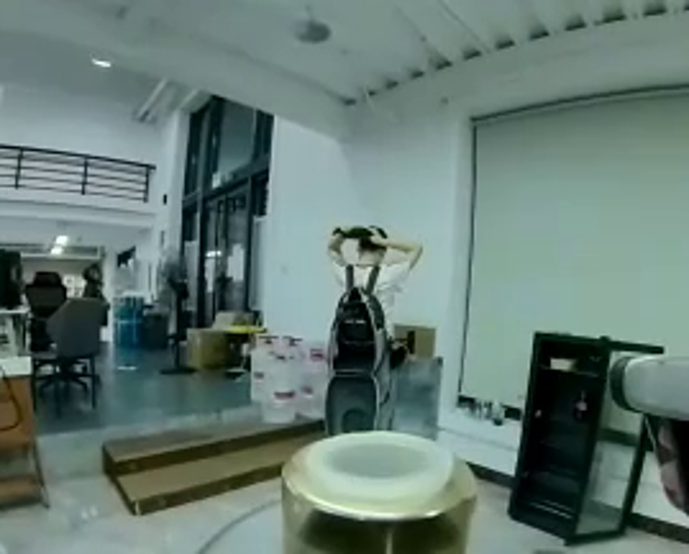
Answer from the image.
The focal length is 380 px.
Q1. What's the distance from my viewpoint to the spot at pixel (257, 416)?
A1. ~2.85m

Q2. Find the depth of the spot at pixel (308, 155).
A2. ~4.06m

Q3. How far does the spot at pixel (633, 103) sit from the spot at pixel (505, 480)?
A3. ~2.56m

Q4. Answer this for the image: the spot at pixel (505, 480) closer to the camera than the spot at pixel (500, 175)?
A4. Yes

